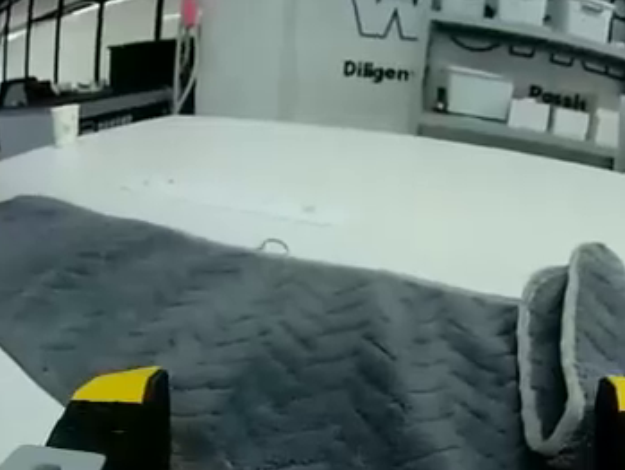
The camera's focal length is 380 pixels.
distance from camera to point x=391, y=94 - 2.47 meters
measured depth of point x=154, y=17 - 3.37 meters
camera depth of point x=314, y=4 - 2.35 meters
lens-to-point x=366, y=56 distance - 2.42 meters
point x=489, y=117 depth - 1.97 meters
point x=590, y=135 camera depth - 1.82 meters
